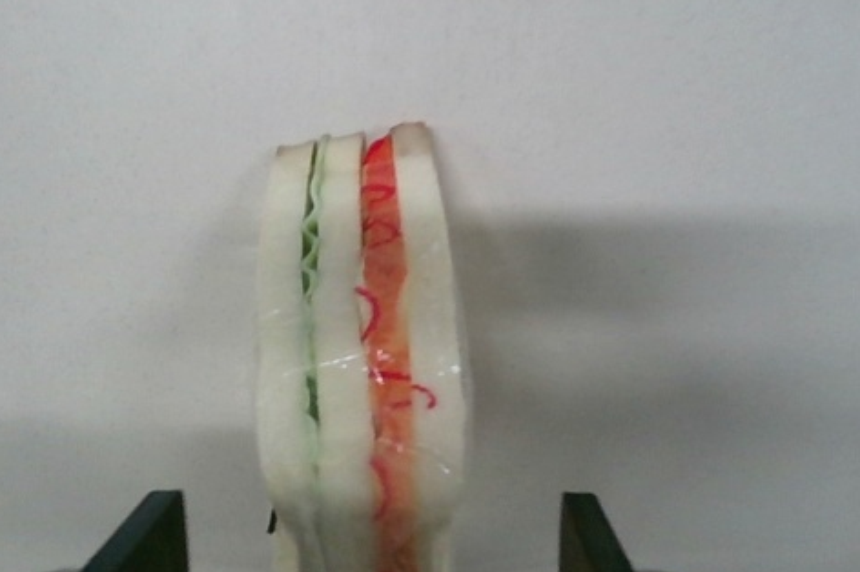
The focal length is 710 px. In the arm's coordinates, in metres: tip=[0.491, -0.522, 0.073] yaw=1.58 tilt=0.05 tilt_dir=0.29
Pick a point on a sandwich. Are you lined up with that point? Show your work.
Sandwich: pixel (363, 419)
Spot straight below the gripper: (378, 509)
Error right in the image ≈ -0.002 m
Error up in the image ≈ 0.028 m
Image right, in the arm's axes = (cos(yaw), sin(yaw)) = (cos(1.58), sin(1.58)) = (-0.009, 1.000)
Image up, in the arm's axes = (-sin(yaw), cos(yaw)) = (-1.000, -0.009)
Move = error right · image right + error up · image up = -0.002 · (-0.009, 1.000) + 0.028 · (-1.000, -0.009) = (-0.028, -0.002) m
New position = tip + move = (0.491, -0.522) + (-0.028, -0.002) = (0.463, -0.524) m
Distance to move = √((-0.028)² + (-0.002)²) = 0.028 m
Lined up (within 0.02 m)? 0.028 ≥ 0.02, so no
